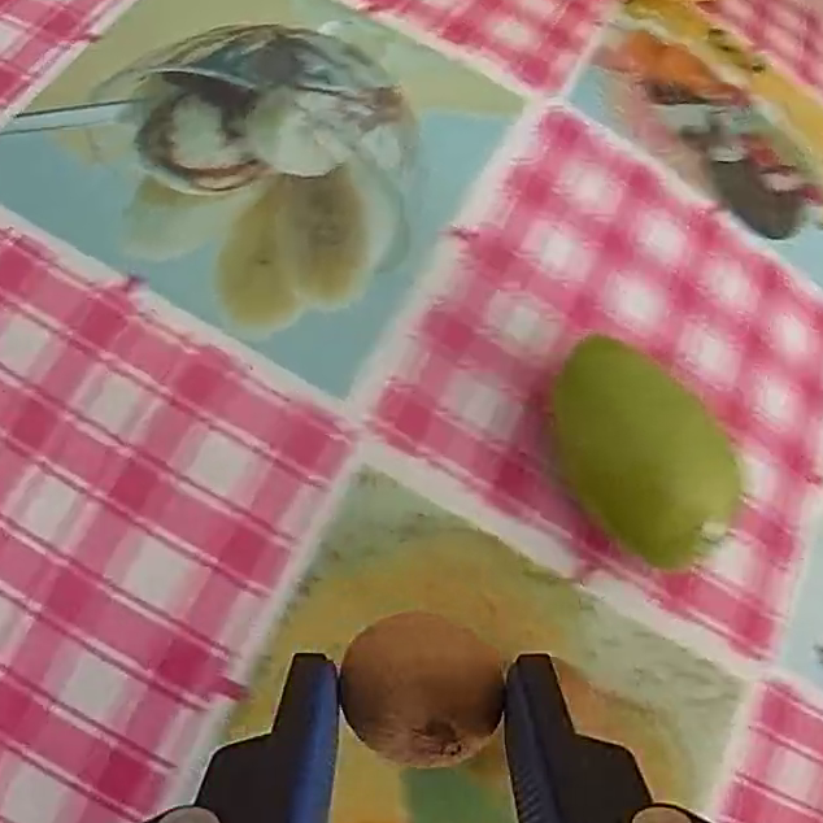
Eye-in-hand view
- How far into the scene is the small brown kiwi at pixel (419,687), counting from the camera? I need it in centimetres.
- The camera is 12.0 centimetres from the small brown kiwi at pixel (419,687).
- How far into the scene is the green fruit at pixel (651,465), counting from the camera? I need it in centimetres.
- The camera is 16.3 centimetres from the green fruit at pixel (651,465).
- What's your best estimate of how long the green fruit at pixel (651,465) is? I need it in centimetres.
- Estimated 5.1 centimetres.
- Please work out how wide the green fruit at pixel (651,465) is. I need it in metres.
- Around 0.035 metres across.
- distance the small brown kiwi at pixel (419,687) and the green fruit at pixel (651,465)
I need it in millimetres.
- About 74 millimetres apart.
